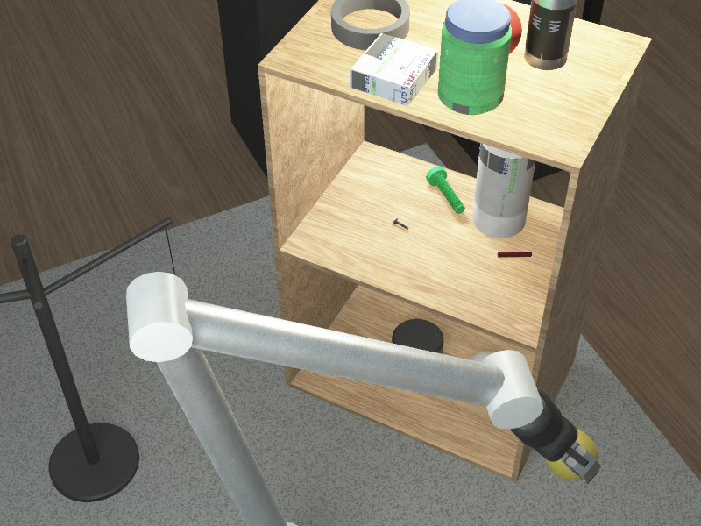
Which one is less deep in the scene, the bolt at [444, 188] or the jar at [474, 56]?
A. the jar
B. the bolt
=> A
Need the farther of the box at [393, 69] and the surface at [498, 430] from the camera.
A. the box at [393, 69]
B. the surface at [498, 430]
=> B
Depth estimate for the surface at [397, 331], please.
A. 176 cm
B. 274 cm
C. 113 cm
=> A
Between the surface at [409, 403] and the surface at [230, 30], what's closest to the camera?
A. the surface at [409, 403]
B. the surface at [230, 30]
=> A
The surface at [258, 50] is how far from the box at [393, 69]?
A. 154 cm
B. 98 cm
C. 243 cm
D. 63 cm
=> A
